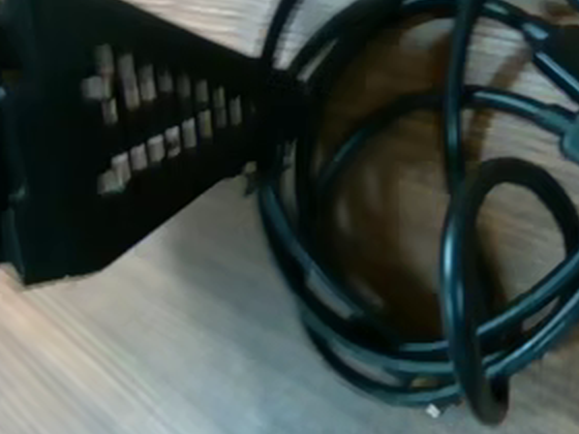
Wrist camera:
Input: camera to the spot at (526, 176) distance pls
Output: 15.1 centimetres
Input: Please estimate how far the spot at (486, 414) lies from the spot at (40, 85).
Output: 11.4 centimetres
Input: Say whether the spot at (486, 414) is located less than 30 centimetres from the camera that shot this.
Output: yes
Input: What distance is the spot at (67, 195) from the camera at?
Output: 15.5 centimetres
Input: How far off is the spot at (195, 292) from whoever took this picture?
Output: 26.2 centimetres
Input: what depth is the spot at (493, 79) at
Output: 18.6 centimetres
